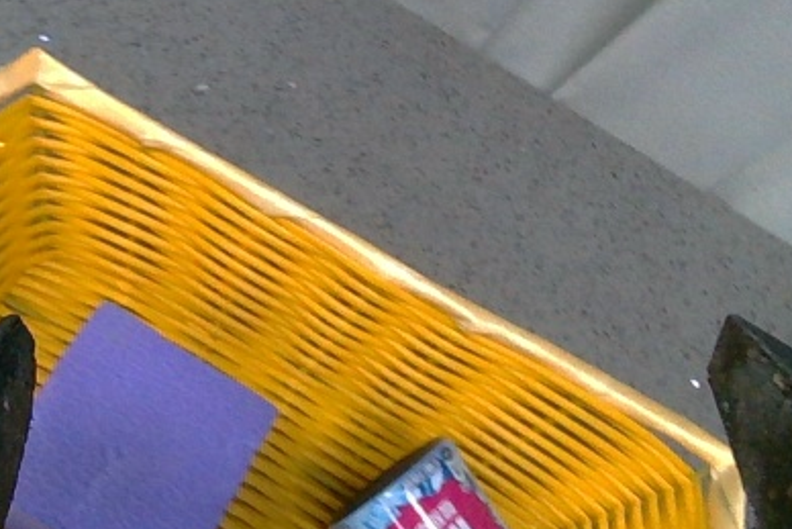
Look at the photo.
Query: How far in front of the tool tip does the yellow tray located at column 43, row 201 sit along the gripper's axis, ignoring sideways offset?
(A) 98 mm (B) 168 mm
Result: (B)
Query: How far should I advance the hand so its fingertips are level with the purple cube?
(A) 35 mm (B) 72 mm
Result: (B)
Query: left/right distance from the fingertips to the yellow tray
(A) left: 97 mm (B) right: 97 mm
Result: (A)
Query: Horizontal alignment with the purple cube requires moving which way, left or right?
(A) right (B) left
Result: (B)
